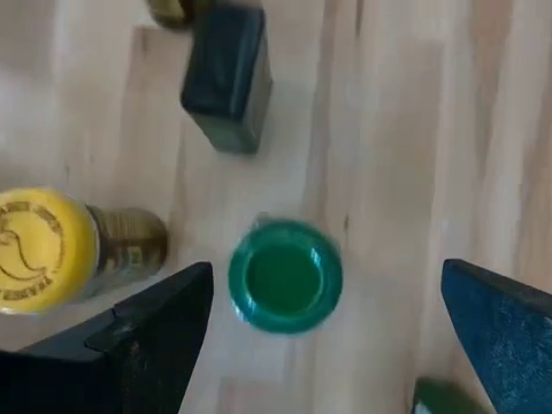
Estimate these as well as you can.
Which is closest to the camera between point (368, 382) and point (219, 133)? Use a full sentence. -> Between point (368, 382) and point (219, 133), the one that comes first in depth is point (219, 133).
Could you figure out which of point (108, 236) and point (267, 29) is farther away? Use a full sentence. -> From the camera's viewpoint, the farther of point (108, 236) and point (267, 29) is point (267, 29).
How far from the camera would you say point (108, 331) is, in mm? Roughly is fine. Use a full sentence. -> As far as I can tell, point (108, 331) is 66 millimetres from the camera.
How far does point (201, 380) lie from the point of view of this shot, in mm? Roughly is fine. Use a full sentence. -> From where the picture was taken, point (201, 380) is about 246 millimetres away.
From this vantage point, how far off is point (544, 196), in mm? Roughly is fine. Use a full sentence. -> Along the camera's viewing axis, point (544, 196) is 251 millimetres out.
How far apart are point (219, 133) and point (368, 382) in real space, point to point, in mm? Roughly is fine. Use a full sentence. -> The estimated distance from point (368, 382) to point (219, 133) is 186 millimetres.
